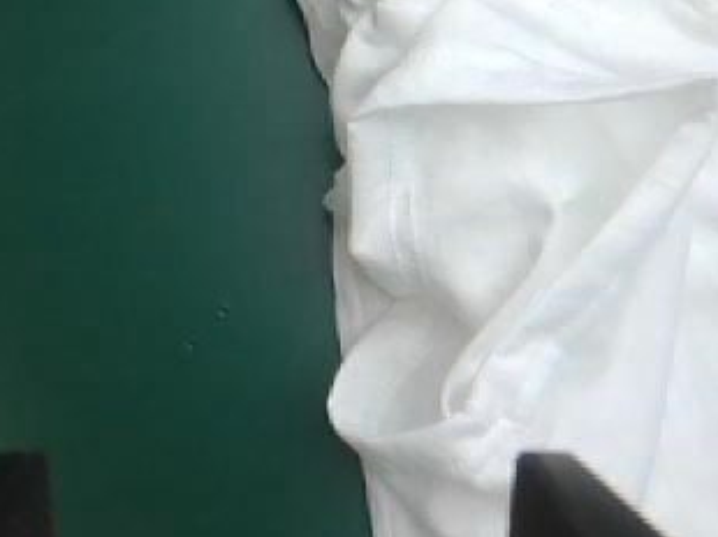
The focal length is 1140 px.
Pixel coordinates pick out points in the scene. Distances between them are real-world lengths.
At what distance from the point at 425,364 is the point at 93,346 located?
9.6 centimetres

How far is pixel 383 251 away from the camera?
306 mm

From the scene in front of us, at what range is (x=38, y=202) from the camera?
33.4cm

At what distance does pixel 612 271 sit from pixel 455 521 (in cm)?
8.0

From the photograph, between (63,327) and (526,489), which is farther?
(63,327)

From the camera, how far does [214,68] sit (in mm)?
339

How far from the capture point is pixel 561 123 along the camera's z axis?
0.308 metres

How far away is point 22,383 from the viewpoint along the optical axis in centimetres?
33.0

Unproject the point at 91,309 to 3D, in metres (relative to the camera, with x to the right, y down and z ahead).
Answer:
(-0.079, 0.012, 0.332)

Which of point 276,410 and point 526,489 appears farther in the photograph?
point 276,410

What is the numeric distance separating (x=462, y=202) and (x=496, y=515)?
85 mm

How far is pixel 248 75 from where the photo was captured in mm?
339

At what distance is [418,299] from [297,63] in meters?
0.081

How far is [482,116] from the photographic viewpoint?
0.303m

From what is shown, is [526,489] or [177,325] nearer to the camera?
[526,489]

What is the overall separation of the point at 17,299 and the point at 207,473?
0.248 feet

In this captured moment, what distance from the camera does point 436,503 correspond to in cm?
31.8

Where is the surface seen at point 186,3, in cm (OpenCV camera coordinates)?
(-5.2, -8.0, 34.0)

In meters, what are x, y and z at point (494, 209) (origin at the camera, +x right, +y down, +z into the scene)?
(0.036, -0.016, 0.305)

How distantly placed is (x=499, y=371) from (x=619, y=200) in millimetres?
57

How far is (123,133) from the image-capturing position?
1.104 ft
